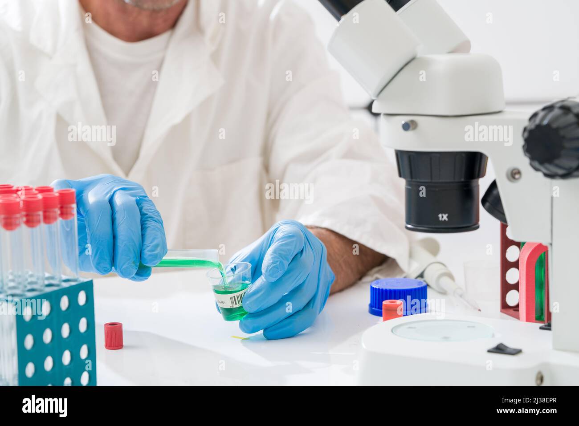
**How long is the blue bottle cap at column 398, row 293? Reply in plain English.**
I'd guess 2.1 inches.

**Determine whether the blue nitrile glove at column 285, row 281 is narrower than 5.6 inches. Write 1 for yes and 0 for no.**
1

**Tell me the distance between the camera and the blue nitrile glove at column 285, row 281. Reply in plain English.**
About 35.0 inches from the camera.

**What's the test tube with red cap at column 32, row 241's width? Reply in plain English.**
Probably around 0.5 inches.

